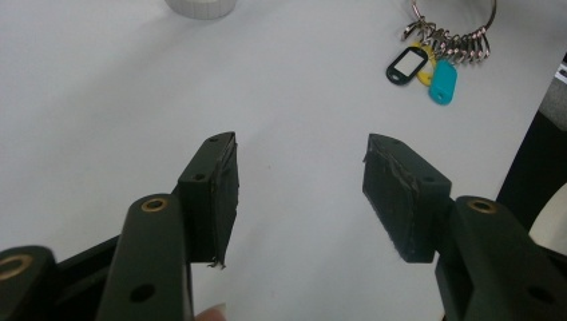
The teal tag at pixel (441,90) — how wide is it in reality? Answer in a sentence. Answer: A grasp on the teal tag at pixel (441,90) requires a jaw opening of about 2.1cm.
